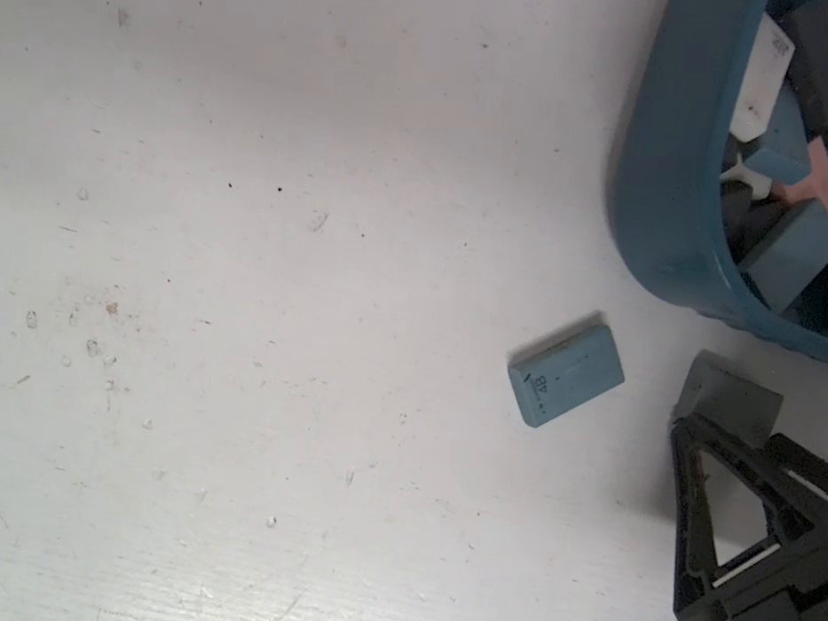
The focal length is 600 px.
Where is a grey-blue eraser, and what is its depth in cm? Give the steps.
Pixel: (574, 370)
Endpoints: (517, 399), (616, 351)
Span in pixels = sqrt((616 - 517)^2 + (399 - 351)^2) = 110 px
True span: about 4.7 cm
Depth = focal length * true span / span in pixels = 600 * 4.7 / 110 = 25.6 cm
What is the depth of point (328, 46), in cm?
22.0
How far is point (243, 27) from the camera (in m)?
0.21
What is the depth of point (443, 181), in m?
0.23
